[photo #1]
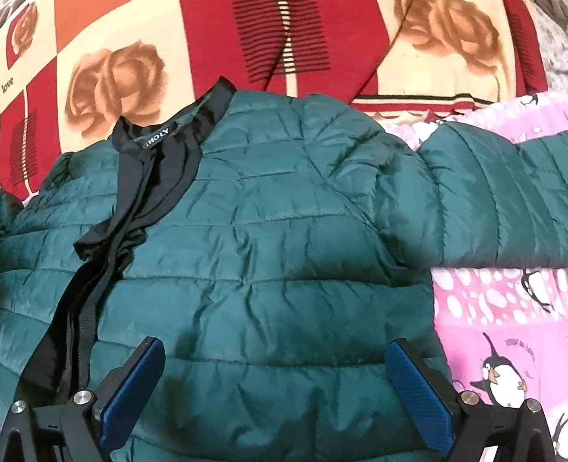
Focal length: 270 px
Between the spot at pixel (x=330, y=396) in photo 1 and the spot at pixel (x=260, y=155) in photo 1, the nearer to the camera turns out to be the spot at pixel (x=330, y=396) in photo 1.
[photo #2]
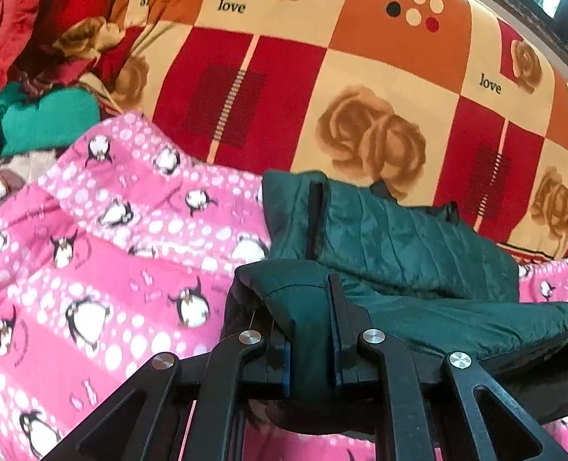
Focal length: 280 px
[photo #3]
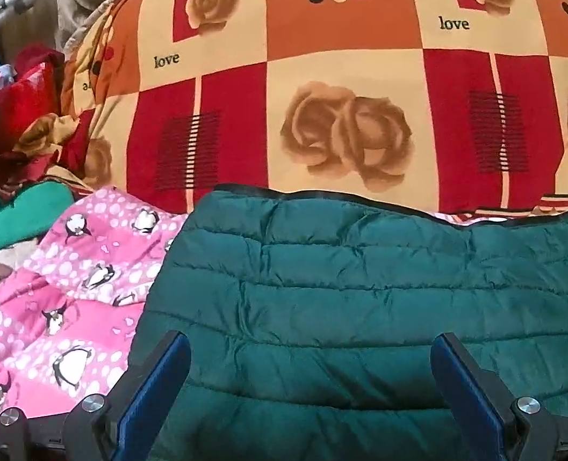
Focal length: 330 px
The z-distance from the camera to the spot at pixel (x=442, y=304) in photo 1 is 0.148 meters.
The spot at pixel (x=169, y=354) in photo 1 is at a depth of 0.116 meters.
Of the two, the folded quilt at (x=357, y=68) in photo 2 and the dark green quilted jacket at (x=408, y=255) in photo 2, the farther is the folded quilt.
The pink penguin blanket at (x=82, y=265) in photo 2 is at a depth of 0.266 meters.
